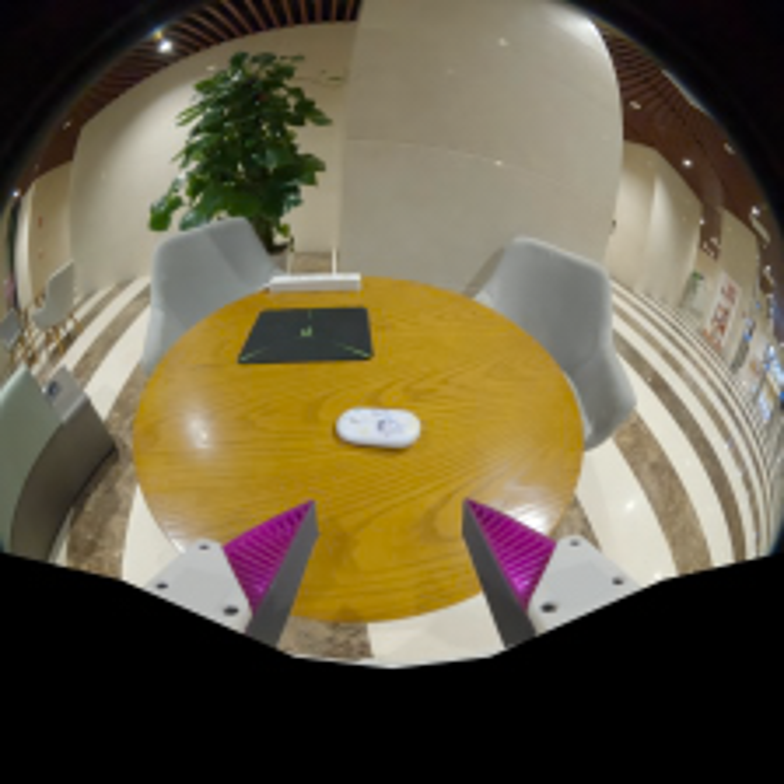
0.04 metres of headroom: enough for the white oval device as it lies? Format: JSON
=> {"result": true}
